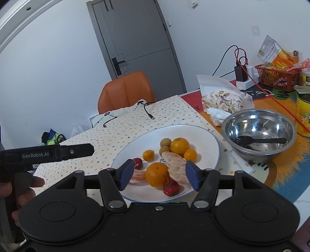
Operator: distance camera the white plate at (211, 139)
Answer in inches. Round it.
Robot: 10 inches
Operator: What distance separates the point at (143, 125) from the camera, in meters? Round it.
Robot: 0.49 meters
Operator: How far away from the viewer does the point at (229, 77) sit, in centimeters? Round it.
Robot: 91 centimeters
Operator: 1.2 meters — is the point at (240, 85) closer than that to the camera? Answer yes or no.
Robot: yes
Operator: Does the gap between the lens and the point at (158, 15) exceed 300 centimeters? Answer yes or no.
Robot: no
